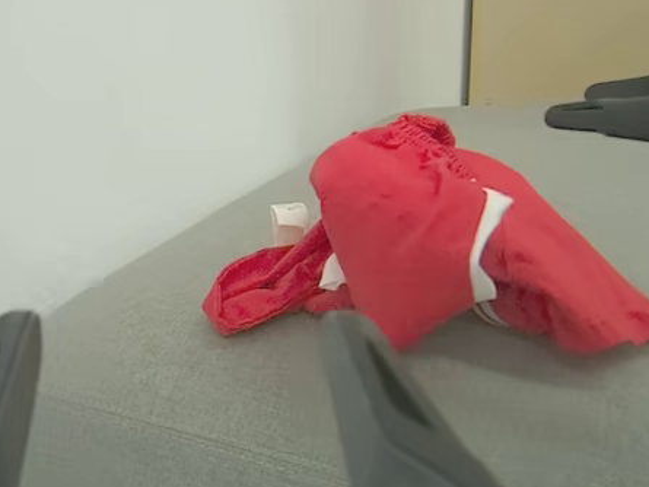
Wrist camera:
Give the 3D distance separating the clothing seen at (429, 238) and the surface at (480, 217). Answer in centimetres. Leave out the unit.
2.6
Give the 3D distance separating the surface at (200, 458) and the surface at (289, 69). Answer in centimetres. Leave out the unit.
67.8
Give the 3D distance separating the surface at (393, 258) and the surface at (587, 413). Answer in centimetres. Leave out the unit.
12.9
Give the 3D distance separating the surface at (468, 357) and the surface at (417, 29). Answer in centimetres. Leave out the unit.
114.6
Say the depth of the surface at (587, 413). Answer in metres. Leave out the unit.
0.388
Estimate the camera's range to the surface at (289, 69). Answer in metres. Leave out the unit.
0.975
